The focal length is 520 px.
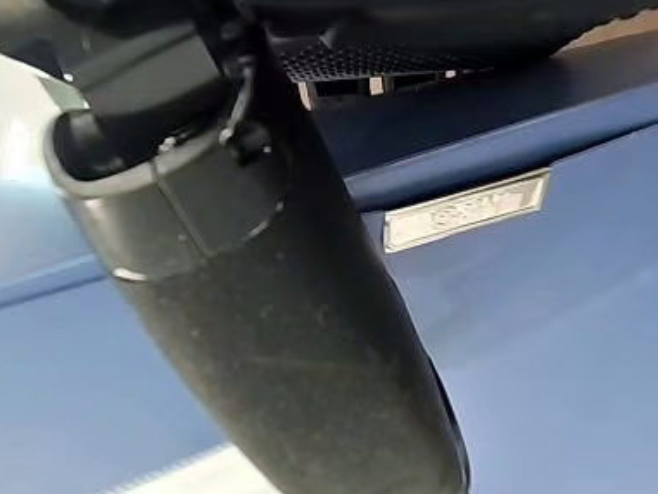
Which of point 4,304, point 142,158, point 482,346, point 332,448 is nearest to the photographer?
point 142,158

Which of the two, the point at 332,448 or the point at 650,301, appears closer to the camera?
the point at 332,448

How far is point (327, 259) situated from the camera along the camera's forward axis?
66 millimetres

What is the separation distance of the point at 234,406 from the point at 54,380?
0.060 metres

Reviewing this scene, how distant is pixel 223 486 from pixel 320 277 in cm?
10.3

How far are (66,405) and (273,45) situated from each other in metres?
0.093

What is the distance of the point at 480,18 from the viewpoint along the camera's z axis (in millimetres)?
59

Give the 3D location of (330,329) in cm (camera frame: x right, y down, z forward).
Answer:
(0.0, 1.1, 6.9)

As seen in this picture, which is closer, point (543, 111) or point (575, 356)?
point (543, 111)

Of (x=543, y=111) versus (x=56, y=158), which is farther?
(x=543, y=111)

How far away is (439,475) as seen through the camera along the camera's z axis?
3.35 inches

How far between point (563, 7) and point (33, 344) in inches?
4.29

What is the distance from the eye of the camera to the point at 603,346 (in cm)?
13.2

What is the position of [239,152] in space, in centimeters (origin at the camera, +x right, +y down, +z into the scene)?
(-1.0, -1.0, 5.6)

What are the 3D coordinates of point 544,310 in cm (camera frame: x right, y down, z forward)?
(5.1, 1.5, 12.2)

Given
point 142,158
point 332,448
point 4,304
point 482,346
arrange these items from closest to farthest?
1. point 142,158
2. point 332,448
3. point 4,304
4. point 482,346

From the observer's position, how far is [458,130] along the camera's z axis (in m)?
0.096

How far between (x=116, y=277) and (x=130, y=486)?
10.1 centimetres

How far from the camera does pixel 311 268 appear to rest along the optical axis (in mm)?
65

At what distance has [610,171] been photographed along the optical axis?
0.103 meters

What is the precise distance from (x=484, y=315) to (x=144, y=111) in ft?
0.293

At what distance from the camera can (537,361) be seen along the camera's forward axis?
0.132 meters

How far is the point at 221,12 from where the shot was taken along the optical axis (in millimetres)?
54
